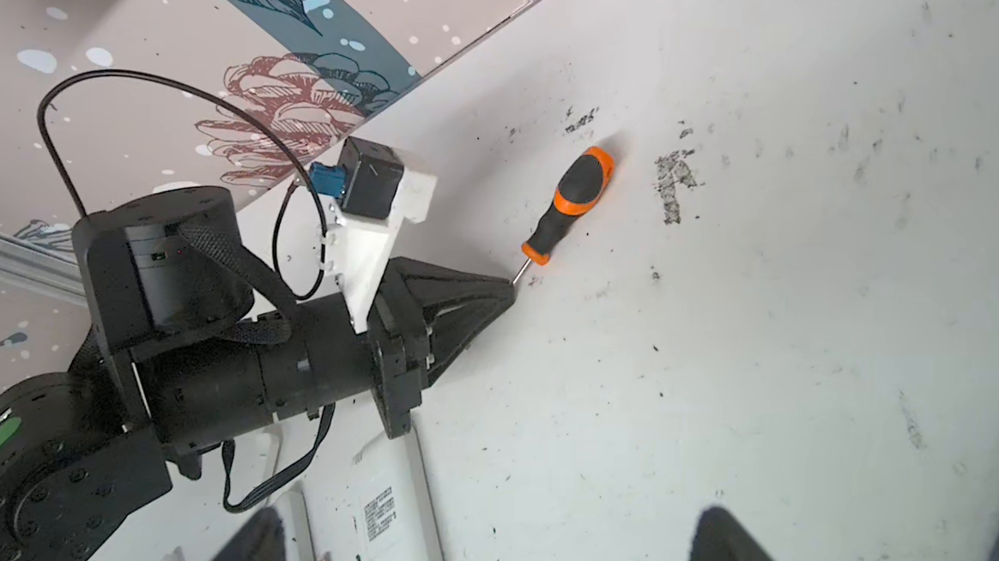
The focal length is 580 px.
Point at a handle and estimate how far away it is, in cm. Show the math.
Position in the image: (589, 176)
Opposite edges: (534, 261), (604, 151)
Size in pixels = sqrt((604 - 534)^2 + (261 - 151)^2) = 130 px
Physical size: about 8.0 cm
Distance from the camera = focal length * physical size / size in pixels = 580 * 8.0 / 130 = 35.7 cm
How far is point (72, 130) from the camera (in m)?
0.656
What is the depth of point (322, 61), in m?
0.599
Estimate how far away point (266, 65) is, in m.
0.602
